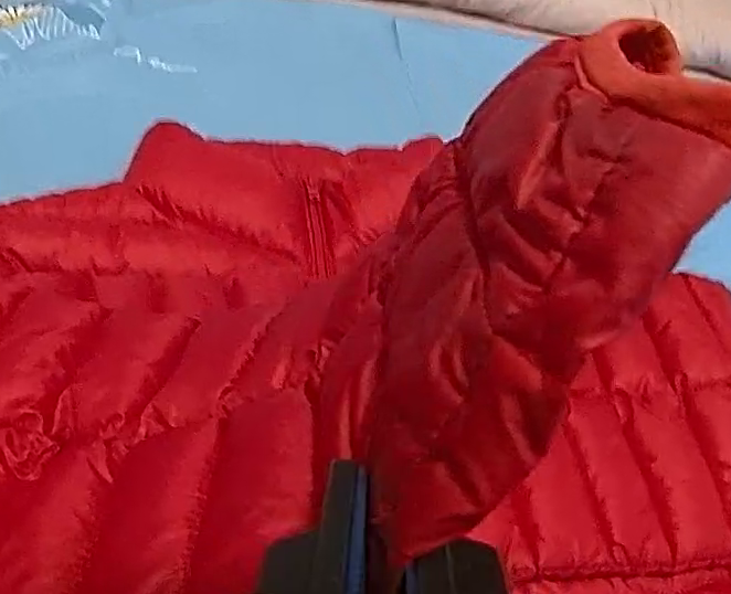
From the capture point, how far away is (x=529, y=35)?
0.656 meters

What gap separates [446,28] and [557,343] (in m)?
0.601

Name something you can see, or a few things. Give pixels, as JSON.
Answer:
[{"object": "red quilted puffer jacket", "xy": [38, 410]}]

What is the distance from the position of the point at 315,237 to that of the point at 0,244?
157 mm

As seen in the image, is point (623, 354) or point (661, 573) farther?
point (623, 354)

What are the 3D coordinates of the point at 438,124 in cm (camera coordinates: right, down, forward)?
(5.4, -12.9, 49.2)

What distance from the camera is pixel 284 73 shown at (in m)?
0.492

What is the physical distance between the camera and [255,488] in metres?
0.175

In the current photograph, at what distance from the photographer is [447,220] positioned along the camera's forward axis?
92 millimetres

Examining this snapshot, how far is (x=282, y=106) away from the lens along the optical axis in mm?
461

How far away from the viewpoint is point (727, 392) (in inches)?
11.39

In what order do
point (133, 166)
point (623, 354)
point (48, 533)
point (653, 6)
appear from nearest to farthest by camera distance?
point (48, 533) → point (623, 354) → point (133, 166) → point (653, 6)

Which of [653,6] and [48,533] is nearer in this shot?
[48,533]

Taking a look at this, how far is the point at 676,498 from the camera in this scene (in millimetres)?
257

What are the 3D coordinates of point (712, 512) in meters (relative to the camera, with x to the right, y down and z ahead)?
(0.150, 0.093, 0.255)

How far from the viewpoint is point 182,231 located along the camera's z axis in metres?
0.320

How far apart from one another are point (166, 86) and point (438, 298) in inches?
16.54

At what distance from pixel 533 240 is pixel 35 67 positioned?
1.556 feet
